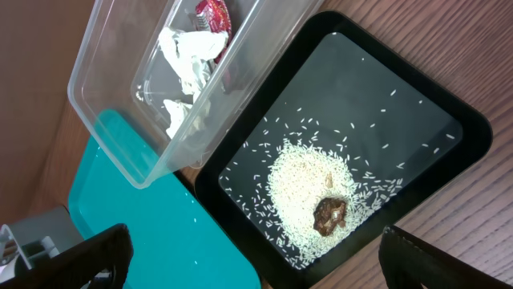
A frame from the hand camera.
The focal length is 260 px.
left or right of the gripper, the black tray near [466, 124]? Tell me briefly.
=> Right.
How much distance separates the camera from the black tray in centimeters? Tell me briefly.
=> Roughly 23.0 centimetres.
